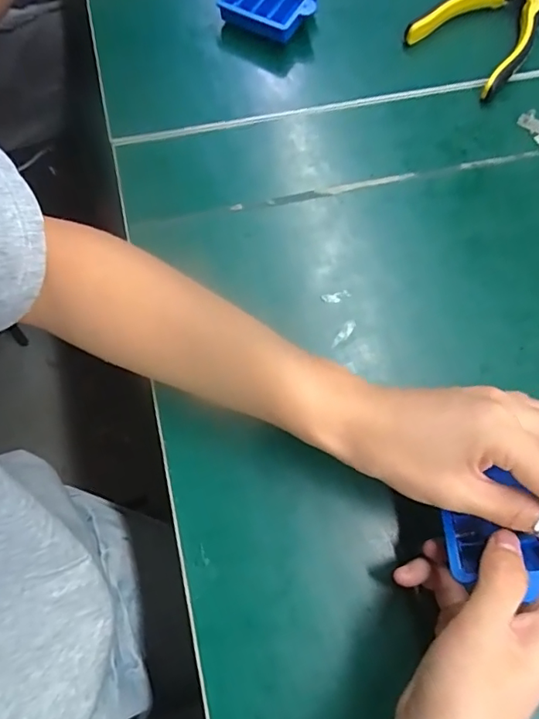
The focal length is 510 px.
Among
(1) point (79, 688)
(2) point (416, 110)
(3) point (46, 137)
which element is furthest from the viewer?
(3) point (46, 137)

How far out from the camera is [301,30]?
0.470 m

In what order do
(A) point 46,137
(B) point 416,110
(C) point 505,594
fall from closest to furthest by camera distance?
(C) point 505,594 < (B) point 416,110 < (A) point 46,137

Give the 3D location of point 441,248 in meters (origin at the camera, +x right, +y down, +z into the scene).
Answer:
(0.133, -0.085, 0.393)

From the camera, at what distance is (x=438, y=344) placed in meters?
0.366

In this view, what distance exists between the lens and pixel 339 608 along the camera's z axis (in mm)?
314

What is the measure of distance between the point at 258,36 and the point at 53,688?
1.828ft

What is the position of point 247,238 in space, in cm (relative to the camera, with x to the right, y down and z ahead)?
(-1.7, -9.2, 39.5)

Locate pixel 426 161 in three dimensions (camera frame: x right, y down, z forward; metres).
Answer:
(0.129, -0.162, 0.424)

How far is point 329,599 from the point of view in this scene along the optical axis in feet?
1.035

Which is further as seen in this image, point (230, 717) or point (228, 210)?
point (228, 210)

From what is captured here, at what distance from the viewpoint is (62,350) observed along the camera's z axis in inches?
48.47

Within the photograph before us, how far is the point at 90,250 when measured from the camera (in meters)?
0.322

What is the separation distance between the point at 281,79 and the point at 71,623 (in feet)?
1.570

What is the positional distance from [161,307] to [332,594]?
8.14 inches

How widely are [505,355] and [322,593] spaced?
21.1 centimetres

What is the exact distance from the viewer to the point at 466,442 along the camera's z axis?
0.247 m

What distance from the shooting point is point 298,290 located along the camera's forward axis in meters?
0.380

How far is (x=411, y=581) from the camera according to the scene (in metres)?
0.286

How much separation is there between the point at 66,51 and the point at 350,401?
0.640 m

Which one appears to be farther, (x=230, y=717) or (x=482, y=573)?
(x=230, y=717)

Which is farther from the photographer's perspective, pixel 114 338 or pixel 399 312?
pixel 399 312

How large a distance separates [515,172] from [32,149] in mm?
646
